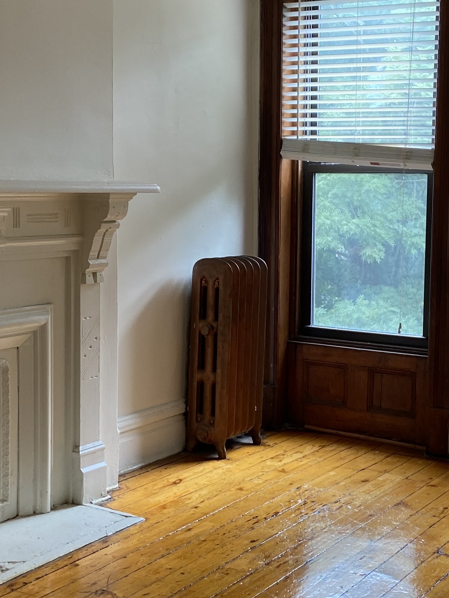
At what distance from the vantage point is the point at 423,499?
425 cm

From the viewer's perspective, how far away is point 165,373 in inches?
191

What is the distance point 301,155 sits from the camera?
5.19 m

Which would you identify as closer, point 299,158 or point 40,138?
point 40,138

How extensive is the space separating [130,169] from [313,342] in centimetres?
154

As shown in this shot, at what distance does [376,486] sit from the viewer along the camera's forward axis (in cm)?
445

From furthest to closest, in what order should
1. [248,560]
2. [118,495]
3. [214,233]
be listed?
[214,233], [118,495], [248,560]

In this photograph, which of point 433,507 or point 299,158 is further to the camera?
point 299,158

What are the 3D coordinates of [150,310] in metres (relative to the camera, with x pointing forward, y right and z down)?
(4.71, -0.36, 0.06)

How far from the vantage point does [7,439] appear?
3849mm

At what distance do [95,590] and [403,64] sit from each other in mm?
3019

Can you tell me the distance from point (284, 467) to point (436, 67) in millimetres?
2140

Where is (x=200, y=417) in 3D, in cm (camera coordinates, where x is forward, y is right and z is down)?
(491, -12, 60)

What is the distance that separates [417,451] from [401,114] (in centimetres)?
177

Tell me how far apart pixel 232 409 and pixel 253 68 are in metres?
1.89

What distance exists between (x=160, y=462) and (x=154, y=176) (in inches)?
56.0

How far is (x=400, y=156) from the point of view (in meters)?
4.90

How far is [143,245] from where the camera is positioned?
15.2 ft

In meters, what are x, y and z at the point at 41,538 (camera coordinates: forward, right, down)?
(3.72, -0.69, 0.91)

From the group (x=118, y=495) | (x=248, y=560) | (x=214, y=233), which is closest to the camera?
(x=248, y=560)

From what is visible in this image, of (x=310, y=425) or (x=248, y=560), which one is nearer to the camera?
(x=248, y=560)

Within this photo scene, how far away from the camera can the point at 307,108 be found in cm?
520

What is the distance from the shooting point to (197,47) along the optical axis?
4.87 m
